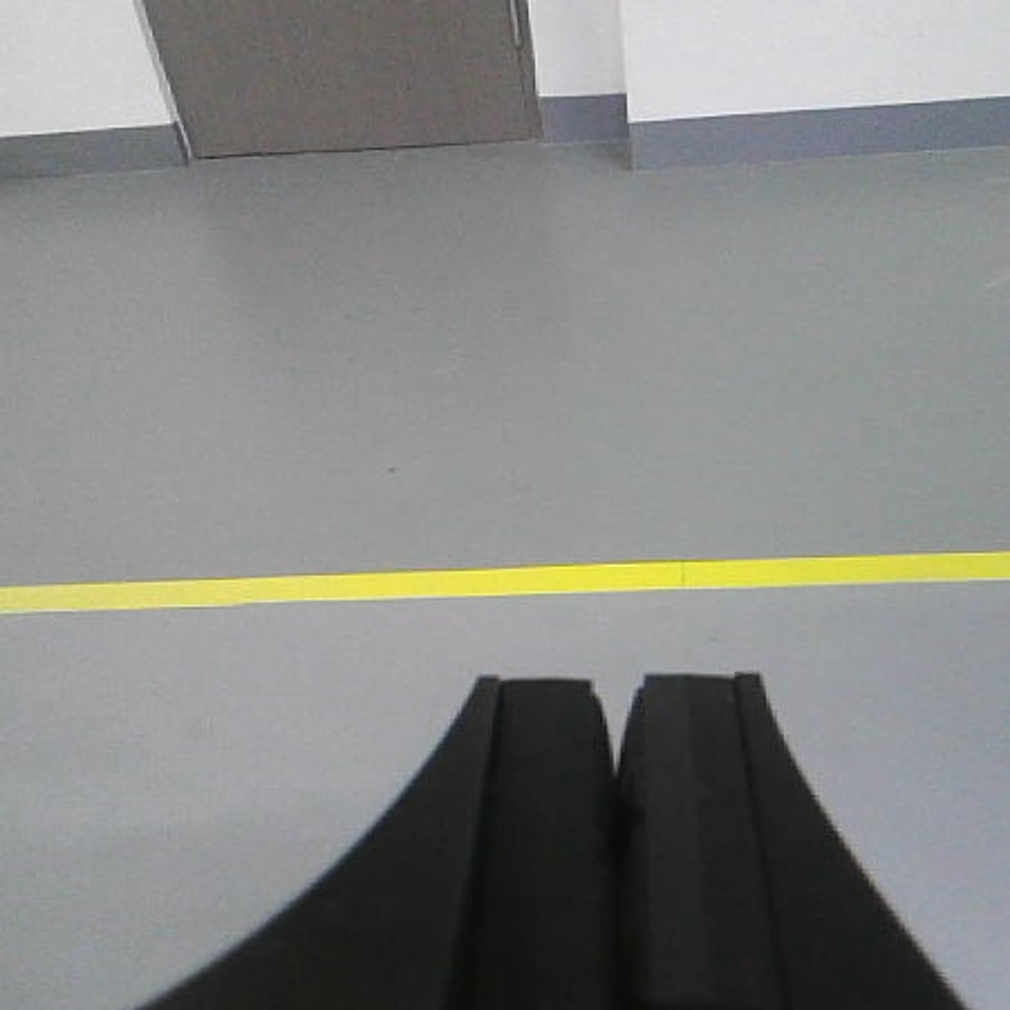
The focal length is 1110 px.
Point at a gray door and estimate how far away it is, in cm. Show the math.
Location: (343, 59)
Edge pixels: (164, 70), (534, 70)
Size in pixels = 534 - 164 = 370 px
True size ≈ 92.2 cm
Depth = focal length · true size / size in pixels = 1110 · 92.2 / 370 = 276.6 cm
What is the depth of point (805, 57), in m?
2.453
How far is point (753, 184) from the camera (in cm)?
247.0
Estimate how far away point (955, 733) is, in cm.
120.3
